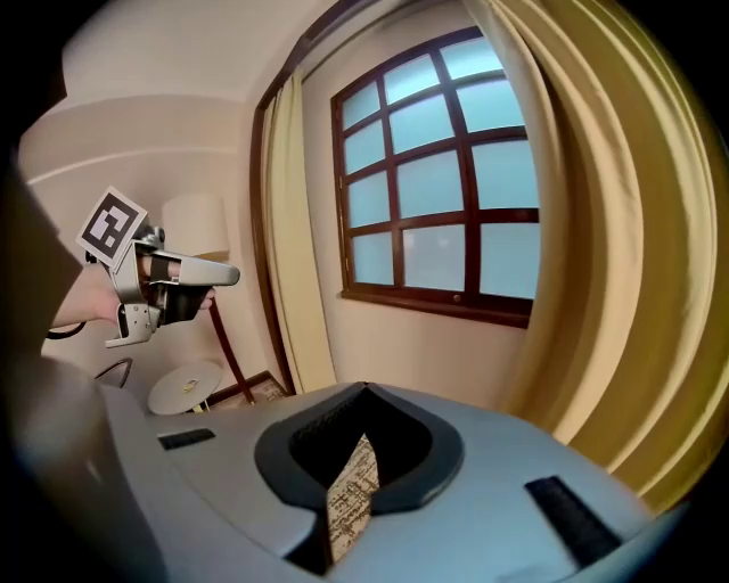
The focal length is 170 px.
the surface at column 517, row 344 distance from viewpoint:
0.412 m
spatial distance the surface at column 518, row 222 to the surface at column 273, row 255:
0.922 m
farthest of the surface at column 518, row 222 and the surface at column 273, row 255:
the surface at column 273, row 255
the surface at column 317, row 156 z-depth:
0.802 m
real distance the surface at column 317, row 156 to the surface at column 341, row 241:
0.539 m
